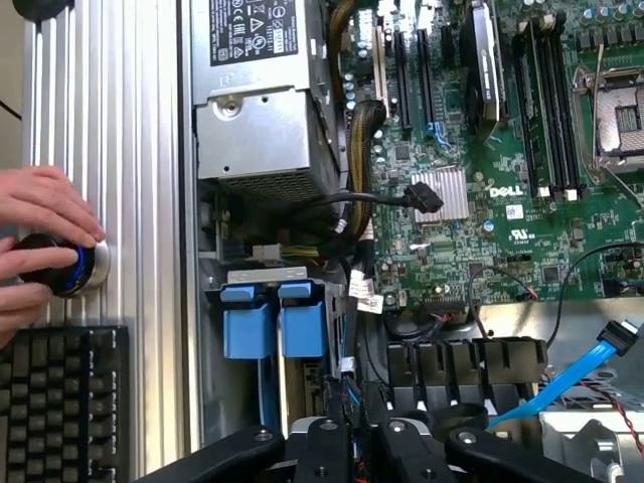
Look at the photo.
further back: the knob at pixel (70,269) or the point at (63,135)	point at (63,135)
farther object (the disk at pixel (302,330) | the keyboard at pixel (60,403))	keyboard
the point at (213,94) camera range (cm)	21.8
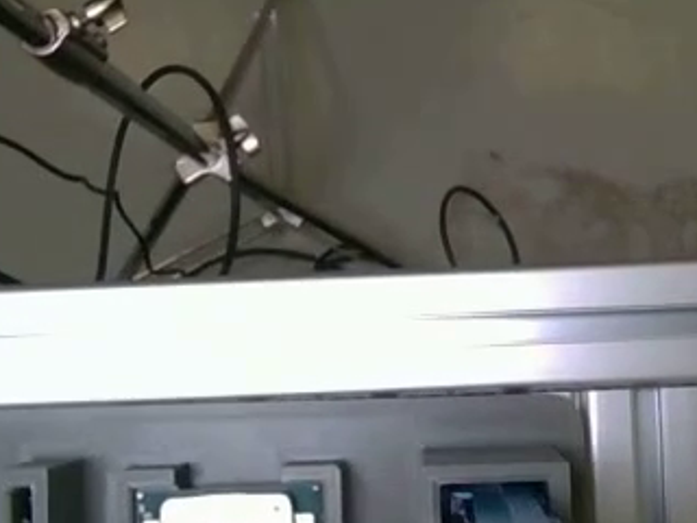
further back: the point at (94,212) or the point at (127,447)	point at (94,212)
farther object (the point at (105,325) | the point at (373,144))	point at (373,144)
the point at (68,495) camera range (cm)	25.2
